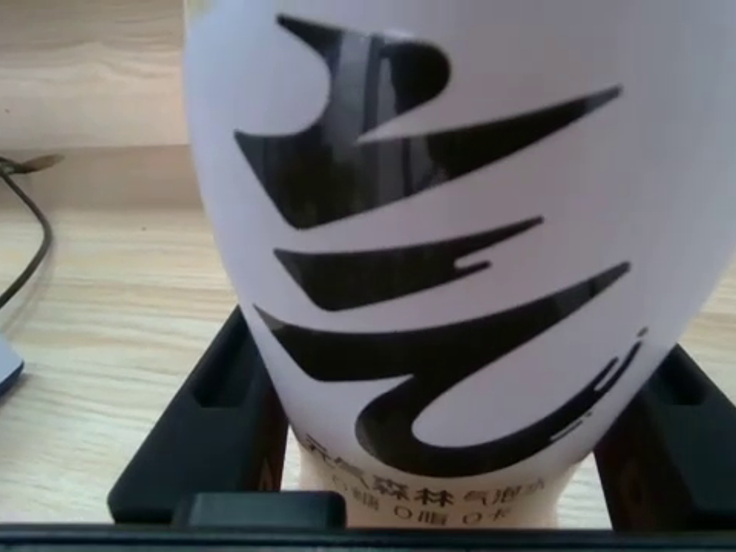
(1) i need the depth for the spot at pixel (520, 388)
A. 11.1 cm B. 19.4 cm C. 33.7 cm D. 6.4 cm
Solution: D
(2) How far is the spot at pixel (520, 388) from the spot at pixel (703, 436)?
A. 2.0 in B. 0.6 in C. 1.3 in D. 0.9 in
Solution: C
